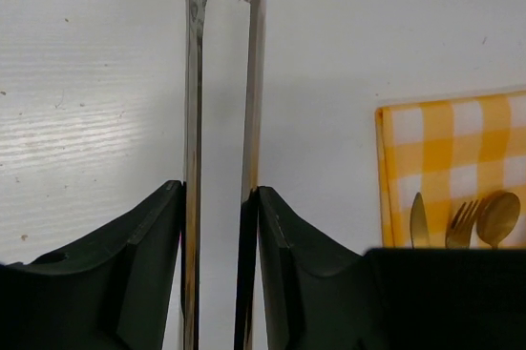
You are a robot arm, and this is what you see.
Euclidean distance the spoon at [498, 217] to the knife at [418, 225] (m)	0.068
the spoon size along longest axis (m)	0.045
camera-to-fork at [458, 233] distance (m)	0.302
